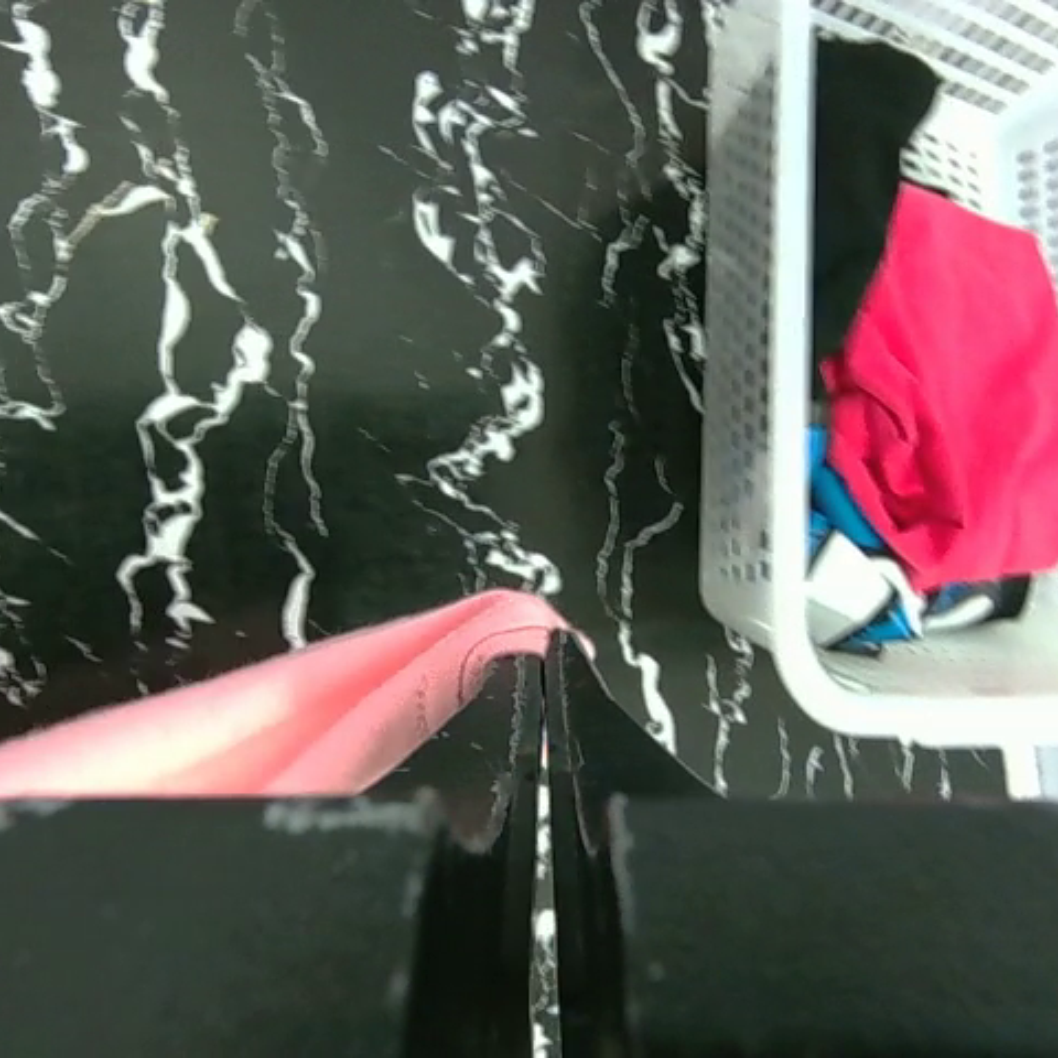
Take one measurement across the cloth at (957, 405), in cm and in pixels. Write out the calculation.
Real size ≈ 17.1 cm
Opposite edges: (952, 204), (962, 583)
Size in the image = √((962 - 952)² + (583 - 204)²) = 379 px
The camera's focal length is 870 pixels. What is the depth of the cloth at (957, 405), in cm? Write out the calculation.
Distance from the camera = focal length × real size / size in the image = 870 × 17.1 / 379 = 39.3 cm
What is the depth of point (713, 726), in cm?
37.9
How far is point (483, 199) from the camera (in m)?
0.354
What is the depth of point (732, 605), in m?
0.342
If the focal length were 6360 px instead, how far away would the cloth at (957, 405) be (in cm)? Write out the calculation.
Distance from the camera = focal length × real size / size in the image = 6360 × 17.1 / 379 = 287.0 cm
